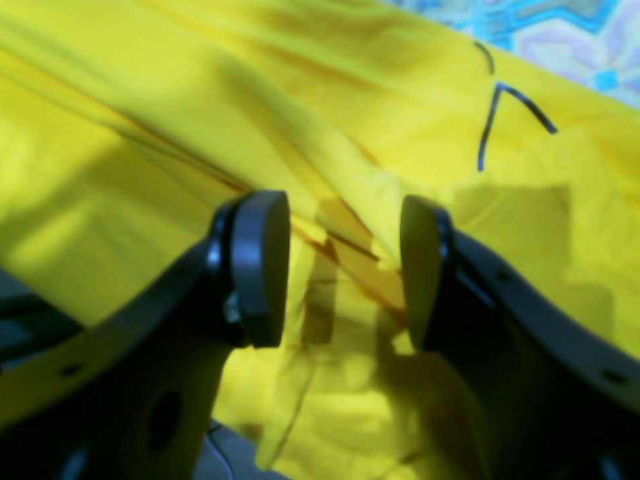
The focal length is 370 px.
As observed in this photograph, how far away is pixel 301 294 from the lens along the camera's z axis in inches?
6.68

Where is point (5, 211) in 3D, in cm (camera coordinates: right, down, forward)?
(-16.6, -1.5, 20.0)

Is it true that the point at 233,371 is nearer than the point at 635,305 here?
No

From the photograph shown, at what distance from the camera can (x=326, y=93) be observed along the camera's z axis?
0.169m

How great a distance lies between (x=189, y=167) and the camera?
0.591 ft

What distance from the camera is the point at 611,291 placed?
0.442ft

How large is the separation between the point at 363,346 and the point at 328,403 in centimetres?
3.1

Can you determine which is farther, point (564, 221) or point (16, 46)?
point (16, 46)

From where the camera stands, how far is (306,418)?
0.165 metres

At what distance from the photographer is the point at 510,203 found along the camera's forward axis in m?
0.148

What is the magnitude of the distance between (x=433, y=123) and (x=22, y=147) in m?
0.210

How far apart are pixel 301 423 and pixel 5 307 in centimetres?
17.5

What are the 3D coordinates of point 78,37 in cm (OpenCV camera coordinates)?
(-12.0, -10.1, 18.7)

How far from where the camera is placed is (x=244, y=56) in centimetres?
17.6

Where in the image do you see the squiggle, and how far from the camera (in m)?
[495, 104], 0.154 m

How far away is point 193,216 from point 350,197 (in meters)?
0.078

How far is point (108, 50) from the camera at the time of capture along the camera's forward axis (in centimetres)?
18.5
